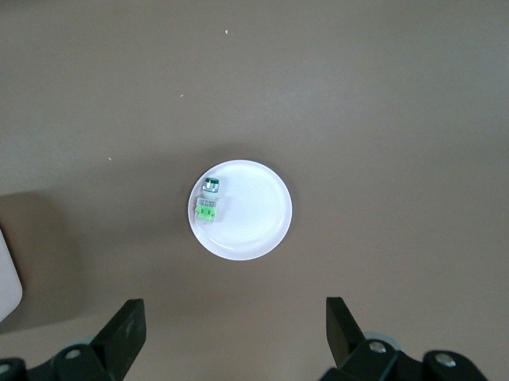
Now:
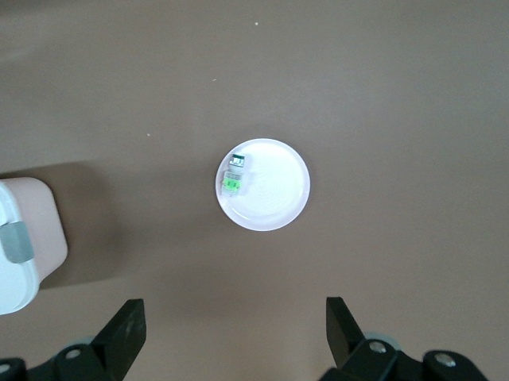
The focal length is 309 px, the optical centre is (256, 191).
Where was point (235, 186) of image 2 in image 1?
[210, 213]
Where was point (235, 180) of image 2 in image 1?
[209, 207]
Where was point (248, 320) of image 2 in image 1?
[232, 354]
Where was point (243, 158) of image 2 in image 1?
[217, 182]
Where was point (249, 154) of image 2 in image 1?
[224, 177]
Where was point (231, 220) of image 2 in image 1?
[208, 251]
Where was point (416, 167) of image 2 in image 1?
[406, 183]
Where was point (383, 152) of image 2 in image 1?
[371, 169]
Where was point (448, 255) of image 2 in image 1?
[442, 274]
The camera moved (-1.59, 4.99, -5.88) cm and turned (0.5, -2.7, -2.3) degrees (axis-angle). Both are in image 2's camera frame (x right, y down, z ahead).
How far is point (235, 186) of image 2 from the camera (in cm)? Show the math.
In image 1: (210, 213)
Lens distortion: small
Corrected for the turn = (210, 213) rotated by (-0.5, 2.7, 2.3) degrees = (224, 214)
Shift in y = 214 − 186 = 28 px
Pixels from centre = 214 − 191 = 23 px
Depth = (focal length × move down − pixels from centre × move ahead) / shift = (309 × 4.99 − 23 × (-5.88)) / 28 = (1541.91 − (-135.24)) / 28 = 1677.15 / 28 = 59.9 cm
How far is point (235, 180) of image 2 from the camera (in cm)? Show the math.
In image 1: (209, 207)
Lens distortion: small
Corrected for the turn = (209, 207) rotated by (-0.5, 2.7, 2.3) degrees = (223, 208)
Shift in y = 208 − 180 = 28 px
Pixels from centre = 208 − 191 = 17 px
Depth = (focal length × move down − pixels from centre × move ahead) / shift = (309 × 4.99 − 17 × (-5.88)) / 28 = (1541.91 − (-99.96)) / 28 = 1641.87 / 28 = 58.6 cm
